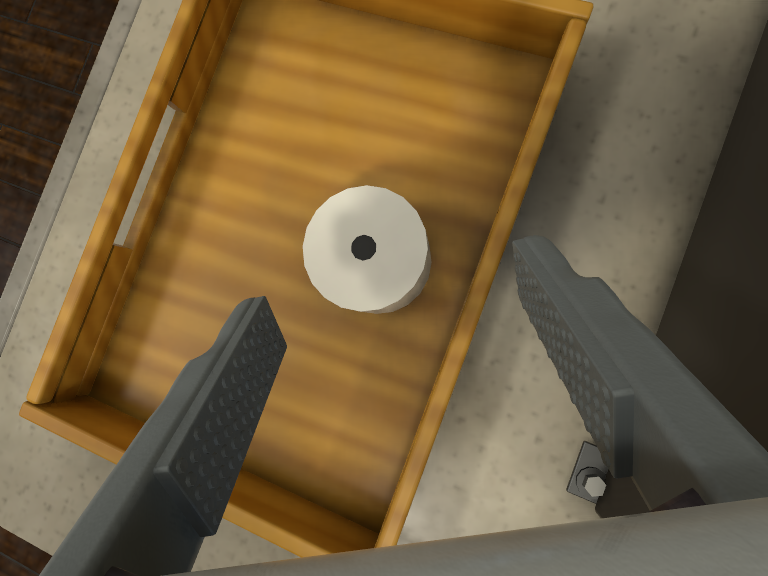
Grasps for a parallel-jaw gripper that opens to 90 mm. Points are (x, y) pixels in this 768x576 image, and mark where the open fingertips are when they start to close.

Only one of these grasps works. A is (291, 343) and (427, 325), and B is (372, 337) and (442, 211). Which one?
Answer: B

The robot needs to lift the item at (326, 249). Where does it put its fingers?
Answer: [[321, 309], [425, 202]]

